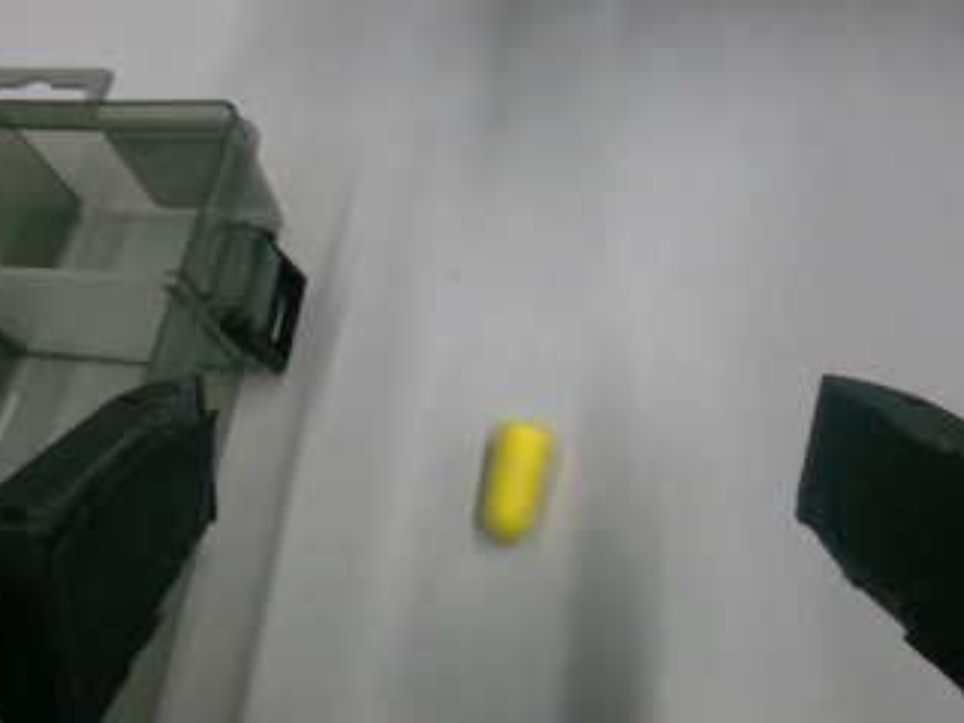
A grasp on the small yellow earplug requires a jaw opening of about 12 millimeters.
